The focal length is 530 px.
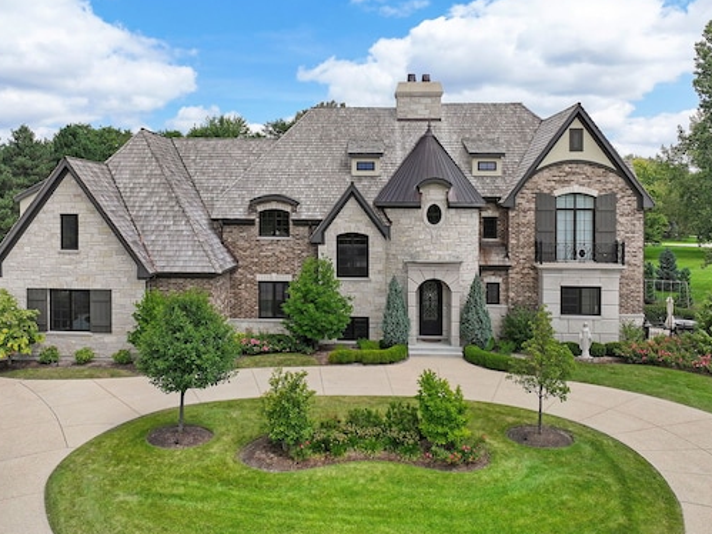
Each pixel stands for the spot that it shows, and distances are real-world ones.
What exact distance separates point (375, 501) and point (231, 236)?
57.7 feet

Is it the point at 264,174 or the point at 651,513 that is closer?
the point at 651,513

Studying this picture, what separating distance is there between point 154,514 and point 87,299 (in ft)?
46.1

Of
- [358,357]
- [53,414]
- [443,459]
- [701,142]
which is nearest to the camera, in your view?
[443,459]

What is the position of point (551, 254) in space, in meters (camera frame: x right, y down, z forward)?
(9.23, -0.58, 25.85)

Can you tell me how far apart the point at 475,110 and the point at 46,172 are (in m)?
38.6

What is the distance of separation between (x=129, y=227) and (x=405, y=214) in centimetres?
1220

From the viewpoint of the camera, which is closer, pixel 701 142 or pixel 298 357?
pixel 298 357

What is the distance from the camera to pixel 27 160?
4564 centimetres

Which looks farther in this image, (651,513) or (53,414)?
(53,414)

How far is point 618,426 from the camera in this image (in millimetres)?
15617

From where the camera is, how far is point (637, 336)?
24607mm

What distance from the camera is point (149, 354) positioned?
13369mm

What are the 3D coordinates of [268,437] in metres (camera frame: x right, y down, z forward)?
(-2.30, 4.49, 13.89)

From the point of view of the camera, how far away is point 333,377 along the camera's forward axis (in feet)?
66.4

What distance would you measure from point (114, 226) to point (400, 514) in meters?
16.2

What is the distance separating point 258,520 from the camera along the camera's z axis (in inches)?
395

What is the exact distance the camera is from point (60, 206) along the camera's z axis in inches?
833

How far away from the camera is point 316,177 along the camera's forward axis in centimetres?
2681

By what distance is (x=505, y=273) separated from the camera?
26.2 m

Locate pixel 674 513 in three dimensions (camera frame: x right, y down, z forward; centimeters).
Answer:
(619, 481, 1080)

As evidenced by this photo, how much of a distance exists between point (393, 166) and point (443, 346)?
30.8ft

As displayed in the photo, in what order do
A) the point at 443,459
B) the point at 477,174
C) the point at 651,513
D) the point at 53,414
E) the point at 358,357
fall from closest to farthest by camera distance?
the point at 651,513 → the point at 443,459 → the point at 53,414 → the point at 358,357 → the point at 477,174
